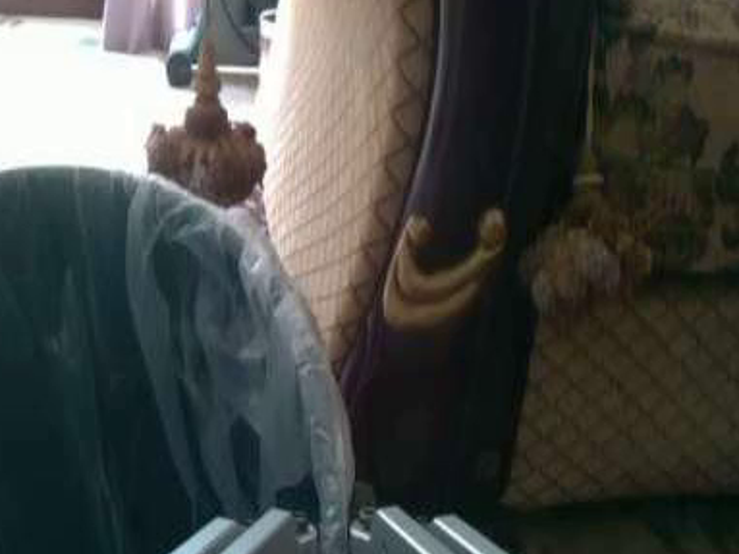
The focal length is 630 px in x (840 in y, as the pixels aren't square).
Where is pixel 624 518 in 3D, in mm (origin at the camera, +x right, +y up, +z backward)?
(296, -214, -781)

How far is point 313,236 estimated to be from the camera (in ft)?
2.336

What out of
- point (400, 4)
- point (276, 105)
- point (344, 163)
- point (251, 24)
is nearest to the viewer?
point (400, 4)

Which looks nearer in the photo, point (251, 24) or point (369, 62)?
point (369, 62)

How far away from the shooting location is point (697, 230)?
557 millimetres

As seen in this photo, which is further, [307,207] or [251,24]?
[251,24]

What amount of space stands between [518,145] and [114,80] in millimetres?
1772

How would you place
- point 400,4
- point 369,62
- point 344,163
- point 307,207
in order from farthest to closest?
point 307,207
point 344,163
point 369,62
point 400,4

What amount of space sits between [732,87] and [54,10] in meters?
2.871

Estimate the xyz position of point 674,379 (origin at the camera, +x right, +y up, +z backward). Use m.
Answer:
(0.304, -0.078, -0.677)

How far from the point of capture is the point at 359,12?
0.599 metres

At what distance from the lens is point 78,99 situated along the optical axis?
178.5 centimetres

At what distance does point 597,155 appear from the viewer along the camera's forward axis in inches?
21.46

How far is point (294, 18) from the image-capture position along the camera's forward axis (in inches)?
41.07

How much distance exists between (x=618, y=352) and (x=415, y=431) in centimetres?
20.8

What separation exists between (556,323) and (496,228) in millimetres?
119

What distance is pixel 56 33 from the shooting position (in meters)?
2.424

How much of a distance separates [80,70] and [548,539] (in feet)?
6.185

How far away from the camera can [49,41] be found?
229.3 centimetres

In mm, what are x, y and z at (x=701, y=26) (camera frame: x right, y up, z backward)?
(253, 145, -526)

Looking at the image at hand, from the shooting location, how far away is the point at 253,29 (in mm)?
2120

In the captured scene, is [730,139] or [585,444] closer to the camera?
[730,139]

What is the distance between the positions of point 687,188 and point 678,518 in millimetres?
386
